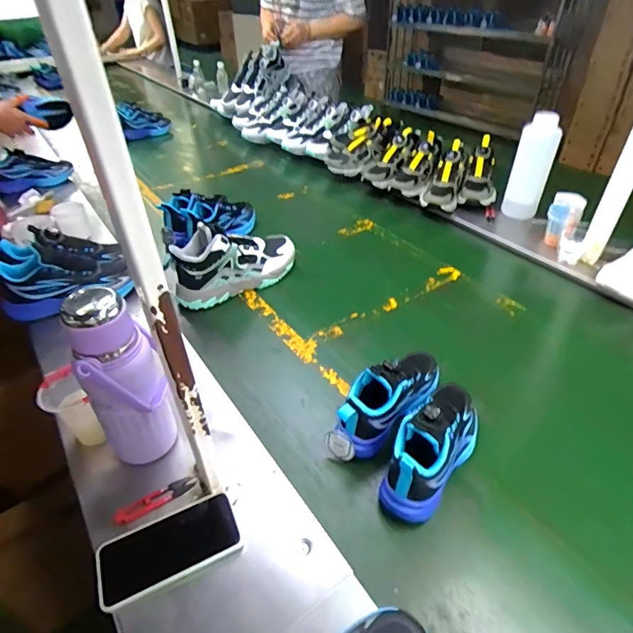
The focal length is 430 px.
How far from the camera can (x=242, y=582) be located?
0.498m

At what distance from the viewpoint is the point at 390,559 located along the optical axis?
522 mm

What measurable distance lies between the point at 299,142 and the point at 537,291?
0.974 metres

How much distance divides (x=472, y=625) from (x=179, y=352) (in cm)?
43.7

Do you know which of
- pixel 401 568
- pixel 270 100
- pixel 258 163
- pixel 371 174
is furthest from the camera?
pixel 270 100

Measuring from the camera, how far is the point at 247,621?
0.467m

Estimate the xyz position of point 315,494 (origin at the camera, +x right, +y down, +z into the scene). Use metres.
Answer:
(-0.001, 0.243, 0.586)

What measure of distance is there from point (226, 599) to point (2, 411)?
0.920 meters

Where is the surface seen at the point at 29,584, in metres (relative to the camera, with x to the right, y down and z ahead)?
(-0.604, 0.563, 0.900)

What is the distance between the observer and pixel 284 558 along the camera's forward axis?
0.514 meters

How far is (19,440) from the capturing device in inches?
44.98

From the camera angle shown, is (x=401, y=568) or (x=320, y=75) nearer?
(x=401, y=568)

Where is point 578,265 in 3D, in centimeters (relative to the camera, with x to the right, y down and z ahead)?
(61.6, -12.0, 100.8)

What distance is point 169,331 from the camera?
1.245 feet

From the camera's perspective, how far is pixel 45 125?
1.536 m

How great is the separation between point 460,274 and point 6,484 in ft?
4.285

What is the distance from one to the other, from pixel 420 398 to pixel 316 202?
0.902 metres

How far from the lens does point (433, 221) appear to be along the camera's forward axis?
4.220 feet

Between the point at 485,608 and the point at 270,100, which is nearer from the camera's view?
the point at 485,608

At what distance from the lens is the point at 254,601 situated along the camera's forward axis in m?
0.480

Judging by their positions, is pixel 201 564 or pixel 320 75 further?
pixel 320 75

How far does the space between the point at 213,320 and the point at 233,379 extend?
183 millimetres

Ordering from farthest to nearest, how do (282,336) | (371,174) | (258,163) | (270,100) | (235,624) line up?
(270,100), (258,163), (371,174), (282,336), (235,624)
